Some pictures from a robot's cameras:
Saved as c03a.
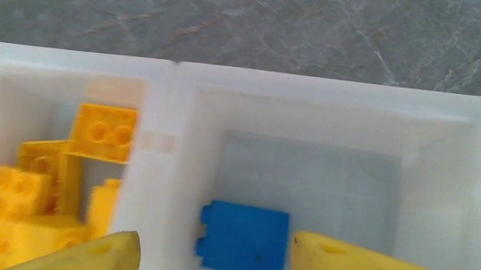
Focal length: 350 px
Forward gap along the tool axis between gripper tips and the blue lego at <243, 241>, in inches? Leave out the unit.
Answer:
2.2
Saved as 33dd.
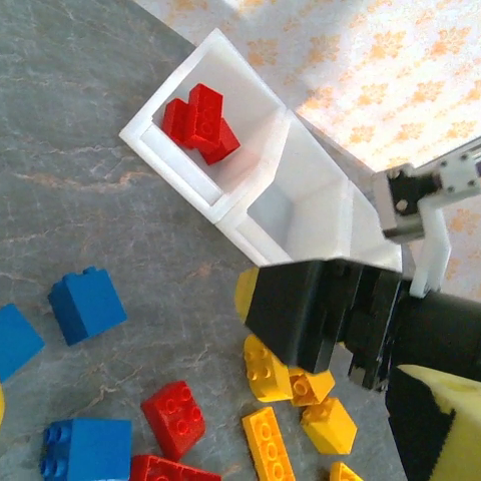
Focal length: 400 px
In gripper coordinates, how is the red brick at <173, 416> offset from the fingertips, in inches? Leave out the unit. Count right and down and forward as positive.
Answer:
[-0.5, 6.2, 4.9]
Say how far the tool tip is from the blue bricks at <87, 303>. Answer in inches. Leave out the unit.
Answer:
6.7
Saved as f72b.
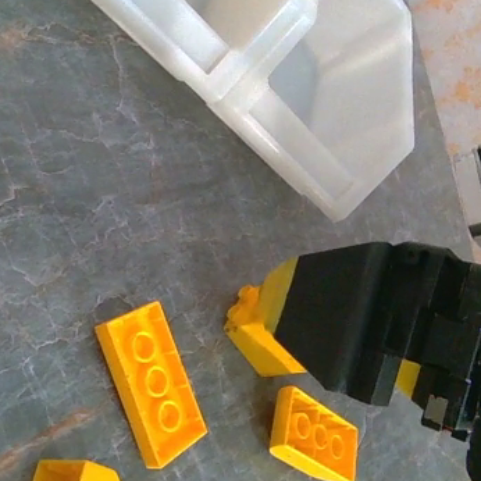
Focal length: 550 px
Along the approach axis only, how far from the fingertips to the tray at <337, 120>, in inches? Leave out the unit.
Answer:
13.0
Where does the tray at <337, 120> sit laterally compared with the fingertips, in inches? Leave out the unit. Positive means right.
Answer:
4.0
